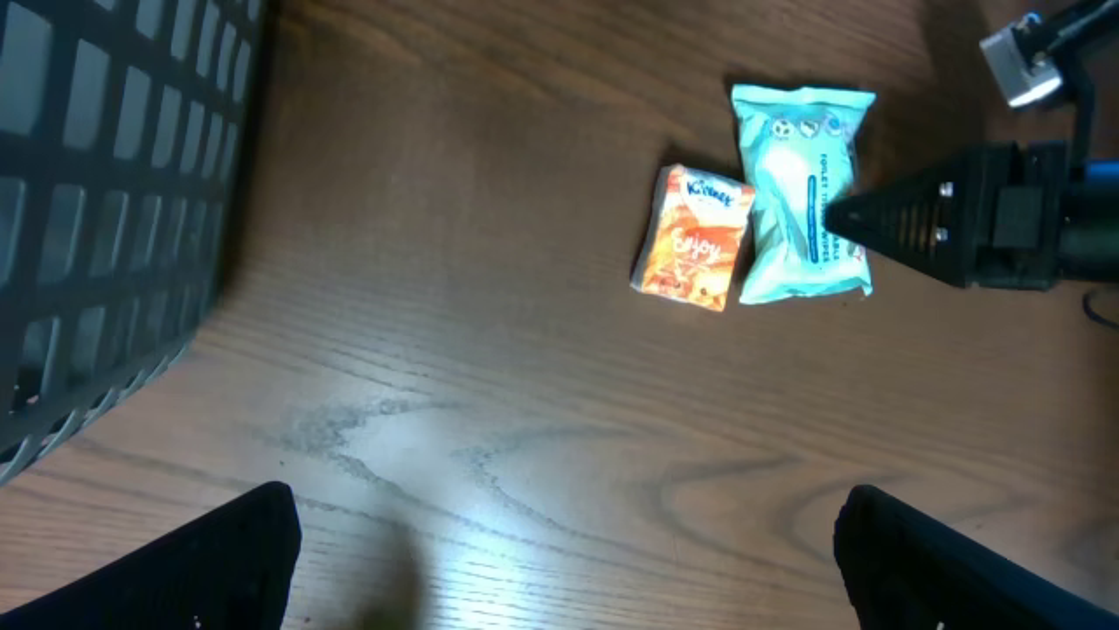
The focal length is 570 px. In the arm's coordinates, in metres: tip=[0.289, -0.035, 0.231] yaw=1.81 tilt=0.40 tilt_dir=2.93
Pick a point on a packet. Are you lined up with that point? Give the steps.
Packet: at (798, 125)
Where the gripper would land: (487, 333)
Error right in the image ≈ 0.174 m
Error up in the image ≈ 0.120 m
Image right, in the arm's axes = (cos(yaw), sin(yaw)) = (cos(1.81), sin(1.81)) = (-0.237, 0.972)
Image up, in the arm's axes = (-sin(yaw), cos(yaw)) = (-0.972, -0.237)
Move = error right * image right + error up * image up = 0.174 * (-0.237, 0.972) + 0.120 * (-0.972, -0.237) = (-0.158, 0.141) m
Goal = tip + move = (0.289, -0.035) + (-0.158, 0.141) = (0.131, 0.106) m
Length of the move = sqrt((-0.158)^2 + 0.141^2) = 0.212 m
Lined up (within 0.02 m)? 0.212 >= 0.02, so no
